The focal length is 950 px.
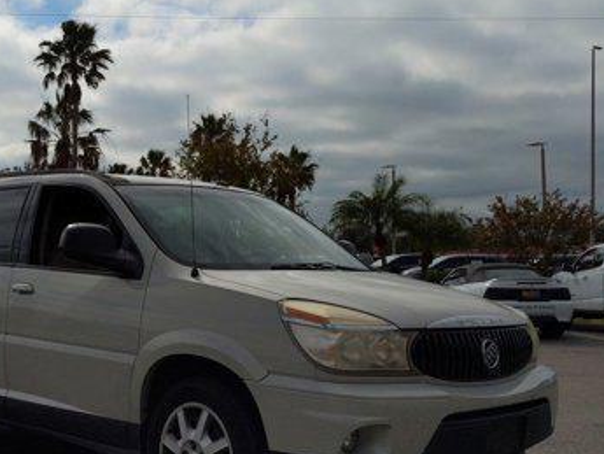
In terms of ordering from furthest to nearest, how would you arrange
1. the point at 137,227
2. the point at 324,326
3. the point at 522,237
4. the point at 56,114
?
1. the point at 56,114
2. the point at 522,237
3. the point at 137,227
4. the point at 324,326

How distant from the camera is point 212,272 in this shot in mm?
4675

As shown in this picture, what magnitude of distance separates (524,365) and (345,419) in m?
1.24

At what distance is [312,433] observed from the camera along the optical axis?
4084 millimetres

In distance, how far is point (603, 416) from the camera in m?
8.63

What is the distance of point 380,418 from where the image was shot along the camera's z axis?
405 cm

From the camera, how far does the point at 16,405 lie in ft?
17.7

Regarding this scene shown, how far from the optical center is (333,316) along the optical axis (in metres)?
4.18

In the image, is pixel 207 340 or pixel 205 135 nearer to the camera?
pixel 207 340

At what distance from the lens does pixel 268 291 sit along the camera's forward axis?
4.36 m

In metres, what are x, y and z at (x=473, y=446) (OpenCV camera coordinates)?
(0.77, 0.98, 4.30)

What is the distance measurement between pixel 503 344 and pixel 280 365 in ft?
3.79

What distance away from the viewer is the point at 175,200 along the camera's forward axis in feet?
17.9

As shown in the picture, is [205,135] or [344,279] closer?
[344,279]

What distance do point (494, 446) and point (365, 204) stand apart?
136 feet

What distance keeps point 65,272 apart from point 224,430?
1.48m

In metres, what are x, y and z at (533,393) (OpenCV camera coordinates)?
(1.13, 0.82, 4.74)

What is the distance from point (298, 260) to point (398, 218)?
4028 centimetres

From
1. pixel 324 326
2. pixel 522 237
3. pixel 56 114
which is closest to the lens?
pixel 324 326

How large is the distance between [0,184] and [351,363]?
121 inches

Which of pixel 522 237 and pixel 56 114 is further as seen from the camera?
pixel 56 114

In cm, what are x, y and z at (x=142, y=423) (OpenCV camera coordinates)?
(-80, 99, 474)

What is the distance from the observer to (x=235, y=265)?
492 centimetres
